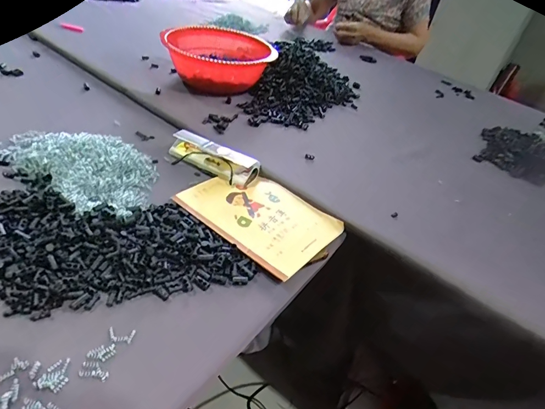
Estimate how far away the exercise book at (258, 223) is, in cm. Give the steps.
Endpoints: (172, 197), (343, 230)
Real size ≈ 24.9 cm
Size in pixels = sqrt((343 - 172)^2 + (230 - 197)^2) = 174 px
Focal length ≈ 360 px
Distance = focal length * real size / size in pixels = 360 * 24.9 / 174 = 51.5 cm
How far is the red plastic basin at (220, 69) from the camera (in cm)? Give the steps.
Endpoints: (160, 38), (278, 55)
Real size ≈ 27.1 cm
Size in pixels = sqrt((278 - 160)^2 + (55 - 38)^2) = 119 px
Distance = focal length * real size / size in pixels = 360 * 27.1 / 119 = 82.0 cm
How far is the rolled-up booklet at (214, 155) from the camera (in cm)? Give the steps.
Endpoints: (173, 136), (258, 176)
Real size ≈ 15.2 cm
Size in pixels = sqrt((258 - 173)^2 + (176 - 136)^2) = 94 px
Distance = focal length * real size / size in pixels = 360 * 15.2 / 94 = 58.2 cm
